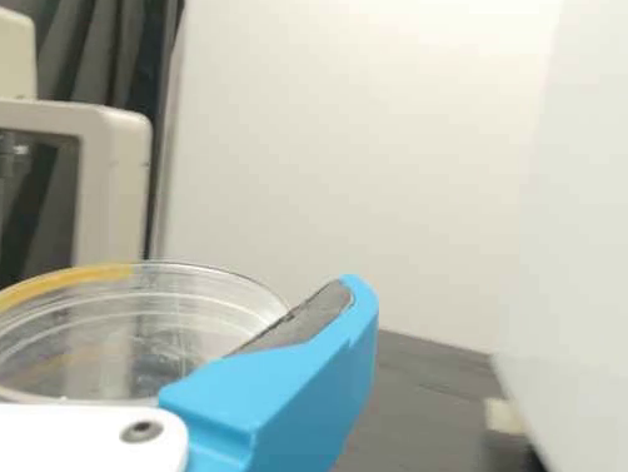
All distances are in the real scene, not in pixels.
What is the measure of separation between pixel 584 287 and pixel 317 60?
3.121 feet

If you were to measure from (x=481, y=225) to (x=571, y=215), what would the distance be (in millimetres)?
701

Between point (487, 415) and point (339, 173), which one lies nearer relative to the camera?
point (487, 415)

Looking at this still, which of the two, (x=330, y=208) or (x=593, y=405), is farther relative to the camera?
(x=330, y=208)

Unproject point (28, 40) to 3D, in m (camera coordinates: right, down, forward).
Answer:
(-0.236, -0.161, 0.469)

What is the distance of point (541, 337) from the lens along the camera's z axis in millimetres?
438

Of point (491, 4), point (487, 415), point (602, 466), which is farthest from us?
point (491, 4)

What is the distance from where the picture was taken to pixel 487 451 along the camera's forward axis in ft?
1.578

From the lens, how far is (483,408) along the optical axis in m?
0.584

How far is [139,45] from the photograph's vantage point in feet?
4.329

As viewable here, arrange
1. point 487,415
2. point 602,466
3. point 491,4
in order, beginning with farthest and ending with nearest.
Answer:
point 491,4
point 487,415
point 602,466

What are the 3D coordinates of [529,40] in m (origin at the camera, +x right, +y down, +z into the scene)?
(0.403, -0.364, 1.053)

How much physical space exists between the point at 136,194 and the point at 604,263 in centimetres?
31.7

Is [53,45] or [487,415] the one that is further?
[53,45]

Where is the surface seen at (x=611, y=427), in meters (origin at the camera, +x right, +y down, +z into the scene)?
(0.152, 0.098, 0.289)

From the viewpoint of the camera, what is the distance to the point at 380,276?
1.171 metres

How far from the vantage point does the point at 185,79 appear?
1323 millimetres

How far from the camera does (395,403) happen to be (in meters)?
0.562

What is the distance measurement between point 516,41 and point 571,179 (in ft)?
2.423

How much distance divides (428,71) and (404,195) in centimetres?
25.0

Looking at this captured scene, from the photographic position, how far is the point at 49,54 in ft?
3.853

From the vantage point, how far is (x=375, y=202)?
3.843ft

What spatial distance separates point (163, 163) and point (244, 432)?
4.412ft
